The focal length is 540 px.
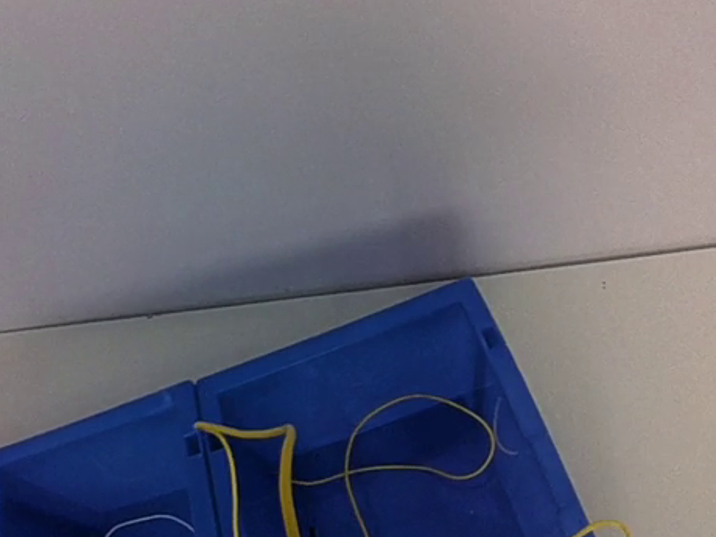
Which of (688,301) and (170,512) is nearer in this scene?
(170,512)

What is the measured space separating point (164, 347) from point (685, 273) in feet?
1.395

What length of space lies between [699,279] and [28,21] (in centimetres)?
47.8

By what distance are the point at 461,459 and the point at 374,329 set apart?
120mm

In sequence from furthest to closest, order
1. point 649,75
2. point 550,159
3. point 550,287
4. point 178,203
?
point 550,287
point 178,203
point 550,159
point 649,75

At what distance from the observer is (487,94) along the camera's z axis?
0.921 feet

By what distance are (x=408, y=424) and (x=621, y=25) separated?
272 millimetres

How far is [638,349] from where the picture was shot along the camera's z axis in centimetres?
33.9

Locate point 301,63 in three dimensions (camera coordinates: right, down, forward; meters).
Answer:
(-0.028, -0.108, 0.265)

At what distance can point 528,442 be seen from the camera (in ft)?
0.714

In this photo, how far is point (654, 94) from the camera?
0.894 feet

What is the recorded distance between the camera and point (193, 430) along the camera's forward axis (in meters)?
0.248

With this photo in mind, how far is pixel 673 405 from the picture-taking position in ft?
1.019

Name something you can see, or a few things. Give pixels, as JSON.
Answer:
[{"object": "thin yellow cable", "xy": [358, 470]}]

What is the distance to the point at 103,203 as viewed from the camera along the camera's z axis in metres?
0.342

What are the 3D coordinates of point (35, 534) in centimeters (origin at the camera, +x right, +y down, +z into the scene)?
(-19.7, 16.4, 25.9)

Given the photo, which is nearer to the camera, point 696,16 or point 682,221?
point 696,16

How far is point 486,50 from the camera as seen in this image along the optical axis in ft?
0.849
